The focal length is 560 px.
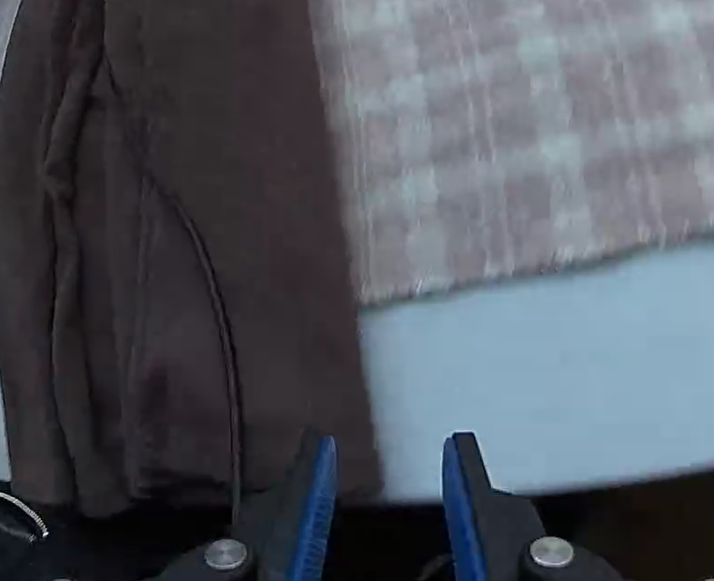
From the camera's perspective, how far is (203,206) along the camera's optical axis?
208 millimetres

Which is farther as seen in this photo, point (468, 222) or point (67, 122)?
point (67, 122)

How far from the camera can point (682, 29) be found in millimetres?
152

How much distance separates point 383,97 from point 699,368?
0.473 feet

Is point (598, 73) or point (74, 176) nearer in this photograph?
point (598, 73)

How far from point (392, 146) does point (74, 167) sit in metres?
0.182

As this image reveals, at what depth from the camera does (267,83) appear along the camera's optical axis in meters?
0.212

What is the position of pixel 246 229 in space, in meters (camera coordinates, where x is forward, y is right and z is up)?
(0.202, -0.041, 0.022)

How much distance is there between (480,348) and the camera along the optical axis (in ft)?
0.573

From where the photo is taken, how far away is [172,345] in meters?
0.200

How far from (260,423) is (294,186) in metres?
0.086

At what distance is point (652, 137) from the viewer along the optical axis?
0.506 ft

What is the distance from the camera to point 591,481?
0.500ft

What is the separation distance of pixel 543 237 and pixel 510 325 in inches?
1.15

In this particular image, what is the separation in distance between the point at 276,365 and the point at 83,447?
0.119 m

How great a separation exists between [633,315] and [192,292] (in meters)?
0.153

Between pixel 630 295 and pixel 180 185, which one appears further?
pixel 180 185

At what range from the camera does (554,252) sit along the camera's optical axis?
164mm

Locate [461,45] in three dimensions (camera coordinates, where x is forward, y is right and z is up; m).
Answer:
(0.189, 0.037, 0.090)

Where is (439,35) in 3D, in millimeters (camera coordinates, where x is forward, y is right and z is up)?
(193, 30, 97)

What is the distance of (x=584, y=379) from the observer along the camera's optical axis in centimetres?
15.8
